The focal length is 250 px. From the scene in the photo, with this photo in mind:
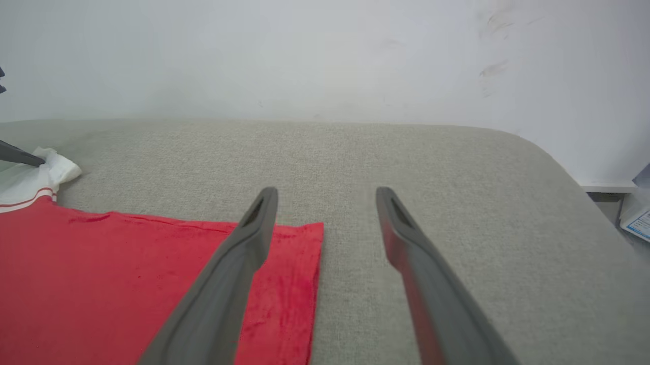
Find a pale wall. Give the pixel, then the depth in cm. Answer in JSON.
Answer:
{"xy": [305, 50], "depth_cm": 48.0}

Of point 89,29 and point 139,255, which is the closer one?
point 139,255

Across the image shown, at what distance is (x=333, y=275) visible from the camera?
0.191m

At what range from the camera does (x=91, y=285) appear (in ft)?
0.614

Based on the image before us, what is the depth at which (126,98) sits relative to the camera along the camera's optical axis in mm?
584

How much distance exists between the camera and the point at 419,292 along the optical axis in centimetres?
6.7

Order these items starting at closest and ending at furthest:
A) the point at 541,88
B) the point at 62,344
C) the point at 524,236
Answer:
1. the point at 62,344
2. the point at 524,236
3. the point at 541,88

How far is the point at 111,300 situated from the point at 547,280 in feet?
1.106

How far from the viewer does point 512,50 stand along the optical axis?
0.441 m

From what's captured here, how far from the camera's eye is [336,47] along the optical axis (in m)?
0.471

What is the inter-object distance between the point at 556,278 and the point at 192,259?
29.3 centimetres

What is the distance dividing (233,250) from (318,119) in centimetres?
52.5

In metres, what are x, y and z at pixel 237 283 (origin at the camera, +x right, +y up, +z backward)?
(-0.023, -0.028, -0.067)

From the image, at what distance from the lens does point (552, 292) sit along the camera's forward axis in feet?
0.598

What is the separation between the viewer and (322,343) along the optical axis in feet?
0.524

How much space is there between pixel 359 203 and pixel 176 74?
0.523 meters

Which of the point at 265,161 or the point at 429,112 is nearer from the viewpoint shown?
the point at 265,161

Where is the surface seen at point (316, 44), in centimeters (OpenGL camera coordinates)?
(-1.2, 26.0, -47.1)
